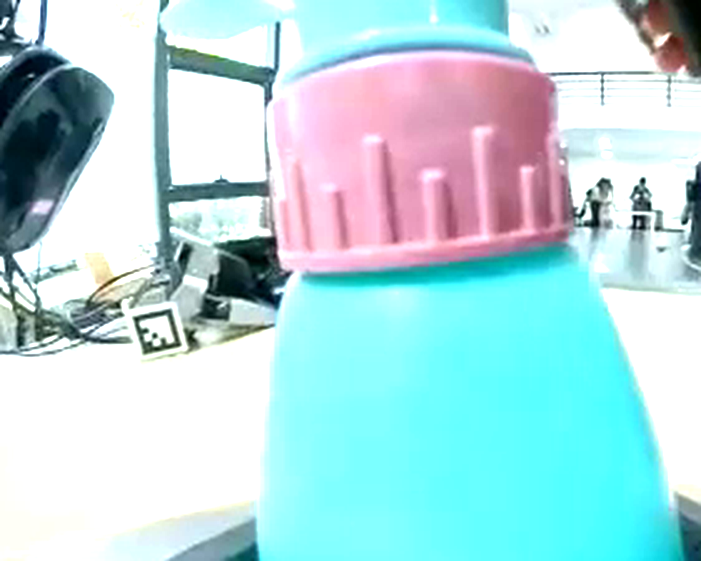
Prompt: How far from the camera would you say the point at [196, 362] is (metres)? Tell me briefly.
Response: 0.45 metres or so.

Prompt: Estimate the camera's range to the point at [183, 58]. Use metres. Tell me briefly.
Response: Close to 2.28 metres.

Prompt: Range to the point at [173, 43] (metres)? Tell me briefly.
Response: Around 2.20 metres.

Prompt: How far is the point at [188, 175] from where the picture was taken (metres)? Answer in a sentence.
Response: The depth is 2.50 metres.

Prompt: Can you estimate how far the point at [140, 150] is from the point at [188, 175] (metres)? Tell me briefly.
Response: Just about 0.34 metres.

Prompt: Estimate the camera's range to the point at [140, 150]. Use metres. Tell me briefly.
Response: Maybe 2.24 metres.

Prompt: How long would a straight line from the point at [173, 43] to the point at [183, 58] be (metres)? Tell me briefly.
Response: Estimated: 0.11 metres.

